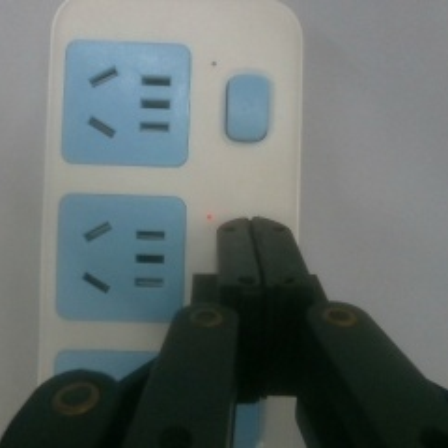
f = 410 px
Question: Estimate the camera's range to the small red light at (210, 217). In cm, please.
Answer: Approximately 11.0 cm.

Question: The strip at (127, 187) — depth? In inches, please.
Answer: Approximately 4.3 in.

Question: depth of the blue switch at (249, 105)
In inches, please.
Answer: Approximately 4.3 in.

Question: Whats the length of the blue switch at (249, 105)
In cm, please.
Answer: Approximately 1.9 cm.

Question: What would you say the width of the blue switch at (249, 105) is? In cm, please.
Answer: Approximately 1.2 cm.

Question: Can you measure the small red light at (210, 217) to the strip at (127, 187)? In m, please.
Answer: Approximately 0.024 m.

